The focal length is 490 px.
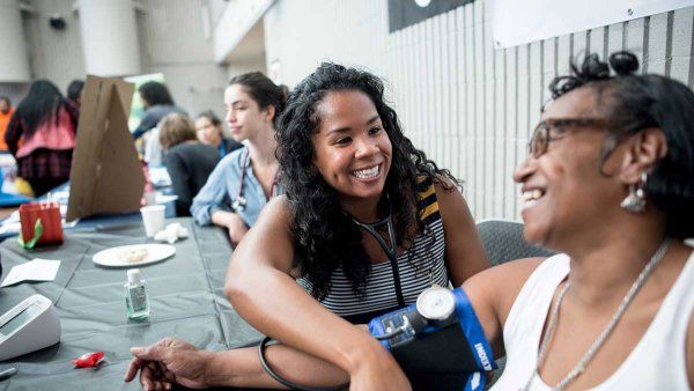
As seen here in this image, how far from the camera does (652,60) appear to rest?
1369 millimetres

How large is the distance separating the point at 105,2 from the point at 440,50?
9.36m

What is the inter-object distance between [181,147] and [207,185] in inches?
36.7

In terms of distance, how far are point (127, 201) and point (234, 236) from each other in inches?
37.0

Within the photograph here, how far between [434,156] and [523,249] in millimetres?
1231

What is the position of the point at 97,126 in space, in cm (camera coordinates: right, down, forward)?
(-126, -35, 249)

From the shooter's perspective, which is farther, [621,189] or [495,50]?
[495,50]

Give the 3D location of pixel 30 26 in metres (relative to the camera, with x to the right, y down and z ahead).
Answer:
(-6.73, -3.60, 10.45)

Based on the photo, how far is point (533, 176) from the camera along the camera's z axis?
31.5 inches

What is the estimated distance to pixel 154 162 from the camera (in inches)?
205

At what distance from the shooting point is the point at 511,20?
185 centimetres

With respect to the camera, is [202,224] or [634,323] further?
[202,224]

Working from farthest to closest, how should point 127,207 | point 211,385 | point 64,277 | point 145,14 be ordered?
point 145,14 > point 127,207 > point 64,277 > point 211,385

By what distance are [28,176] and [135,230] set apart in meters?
1.97

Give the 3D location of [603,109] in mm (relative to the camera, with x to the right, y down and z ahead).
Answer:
(379, -128, 728)

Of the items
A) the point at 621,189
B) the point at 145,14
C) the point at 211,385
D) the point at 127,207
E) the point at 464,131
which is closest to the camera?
the point at 621,189

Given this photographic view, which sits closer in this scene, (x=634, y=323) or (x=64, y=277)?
(x=634, y=323)

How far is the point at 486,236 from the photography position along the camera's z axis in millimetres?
1627

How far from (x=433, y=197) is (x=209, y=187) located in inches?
58.7

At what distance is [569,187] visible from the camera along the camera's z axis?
742 mm

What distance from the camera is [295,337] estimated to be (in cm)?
101

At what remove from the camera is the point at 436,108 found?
2.56 metres

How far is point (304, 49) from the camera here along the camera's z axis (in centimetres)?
487
